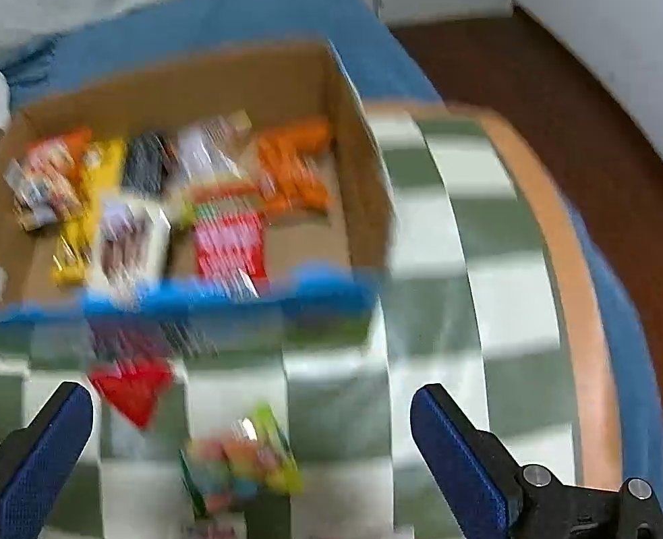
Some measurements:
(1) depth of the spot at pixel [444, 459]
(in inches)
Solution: 4 in
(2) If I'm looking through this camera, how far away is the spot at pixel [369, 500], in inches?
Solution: 11 in
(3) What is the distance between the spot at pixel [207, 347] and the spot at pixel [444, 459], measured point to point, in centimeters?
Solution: 22 cm
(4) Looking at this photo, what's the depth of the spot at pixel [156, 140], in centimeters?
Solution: 37 cm
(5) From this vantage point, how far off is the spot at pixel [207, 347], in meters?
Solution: 0.28 m
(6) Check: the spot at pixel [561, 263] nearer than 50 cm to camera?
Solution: yes
